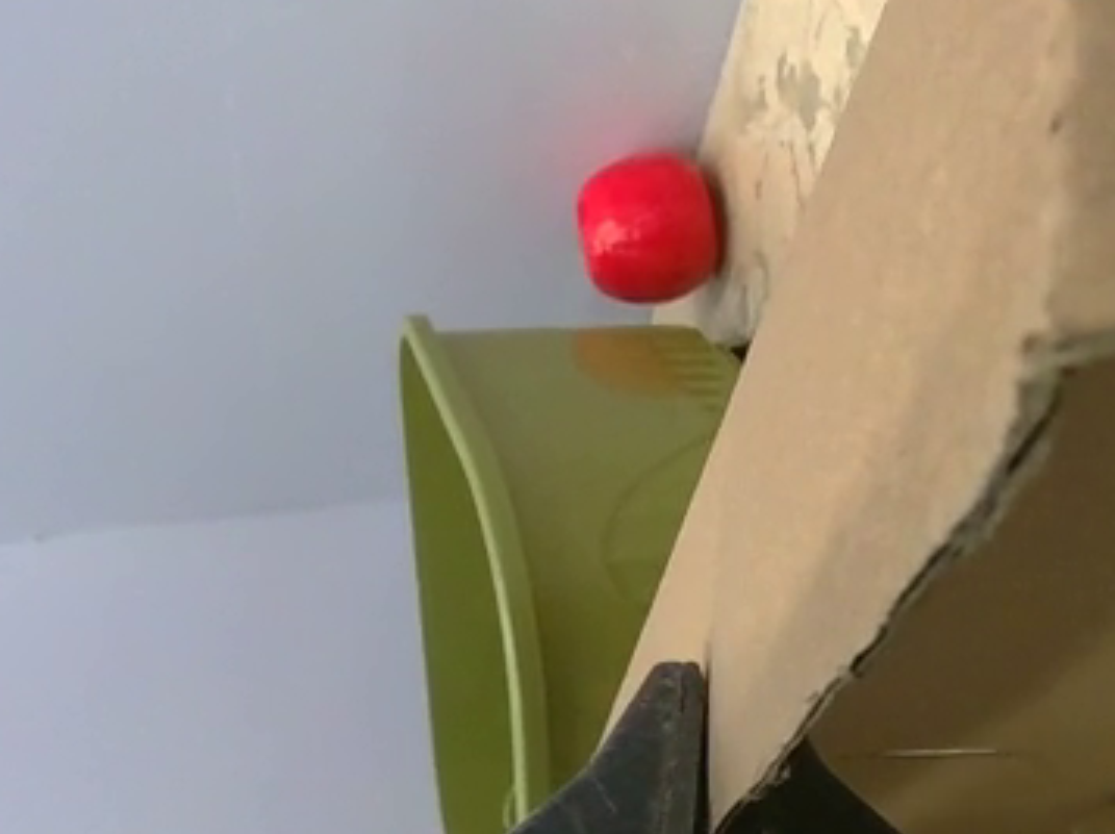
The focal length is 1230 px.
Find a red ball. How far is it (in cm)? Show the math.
Pixel: (651, 232)
Endpoints: (637, 159), (661, 300)
Apparent size = sqrt((661 - 637)^2 + (300 - 159)^2) = 143 px
Physical size: about 7.1 cm
Distance from the camera = focal length * physical size / apparent size = 1230 * 7.1 / 143 = 61.1 cm
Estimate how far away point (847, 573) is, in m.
0.083
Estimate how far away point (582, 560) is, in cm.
43.8
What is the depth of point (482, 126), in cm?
60.6
